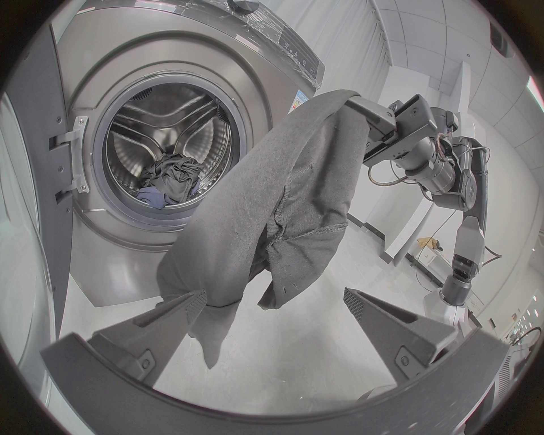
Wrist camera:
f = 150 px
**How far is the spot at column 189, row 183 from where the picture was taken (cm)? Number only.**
40.6

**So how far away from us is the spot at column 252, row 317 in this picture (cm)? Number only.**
49.1

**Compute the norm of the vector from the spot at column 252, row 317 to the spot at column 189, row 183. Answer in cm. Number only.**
52.3

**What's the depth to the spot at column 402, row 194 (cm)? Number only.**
187.2

